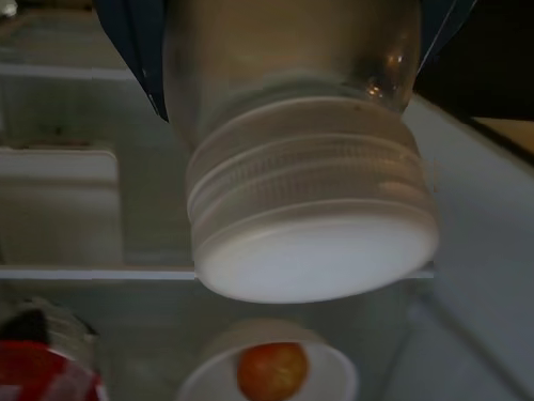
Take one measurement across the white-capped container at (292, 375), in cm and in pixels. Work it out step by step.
Real span ≈ 13.8 cm
Opposite edges: (190, 375), (356, 375)
Apparent span = 356 - 190 = 166 px
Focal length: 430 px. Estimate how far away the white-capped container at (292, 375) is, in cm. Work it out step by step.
Depth = focal length · real span / apparent span = 430 · 13.8 / 166 = 35.7 cm
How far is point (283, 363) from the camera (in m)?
0.343
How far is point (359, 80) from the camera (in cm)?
6.7
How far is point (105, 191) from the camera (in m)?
0.453
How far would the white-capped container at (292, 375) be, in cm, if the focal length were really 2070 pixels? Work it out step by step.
Depth = focal length · real span / apparent span = 2070 · 13.8 / 166 = 172.1 cm
